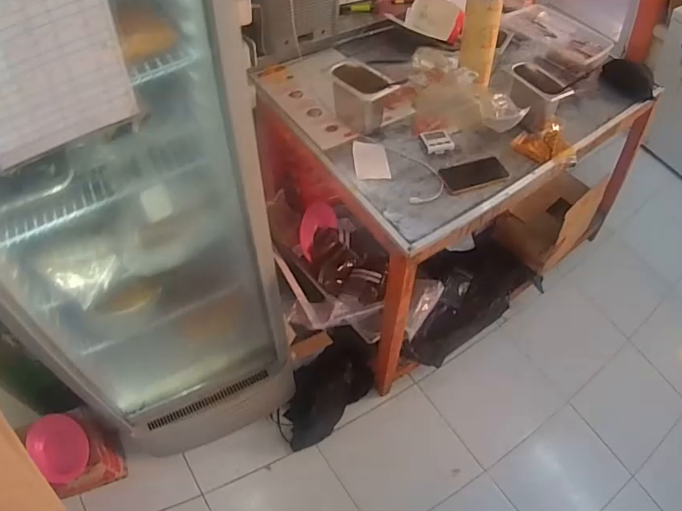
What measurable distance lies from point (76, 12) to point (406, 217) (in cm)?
74.7

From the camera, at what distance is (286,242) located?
1.681 meters

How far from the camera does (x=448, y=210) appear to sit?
1.040 metres

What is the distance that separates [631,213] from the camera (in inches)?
76.32

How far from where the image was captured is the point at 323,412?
4.812ft

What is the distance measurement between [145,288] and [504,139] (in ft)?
3.070

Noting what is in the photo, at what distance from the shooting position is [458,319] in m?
1.625

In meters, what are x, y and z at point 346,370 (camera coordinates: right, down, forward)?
(0.023, 0.385, 1.608)

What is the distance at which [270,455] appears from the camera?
145.3 cm

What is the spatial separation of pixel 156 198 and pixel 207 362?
60.9 centimetres

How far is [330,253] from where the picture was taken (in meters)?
1.723

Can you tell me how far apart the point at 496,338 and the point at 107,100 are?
1.466 metres

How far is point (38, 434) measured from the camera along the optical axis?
119.0cm

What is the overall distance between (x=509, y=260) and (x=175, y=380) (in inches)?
47.71

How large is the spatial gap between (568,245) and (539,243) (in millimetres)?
115

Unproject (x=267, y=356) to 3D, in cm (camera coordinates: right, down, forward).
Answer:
(-19.1, 27.3, 128.9)

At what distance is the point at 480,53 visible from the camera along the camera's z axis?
1138mm

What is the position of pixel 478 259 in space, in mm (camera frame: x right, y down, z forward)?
(492, 24, 1718)
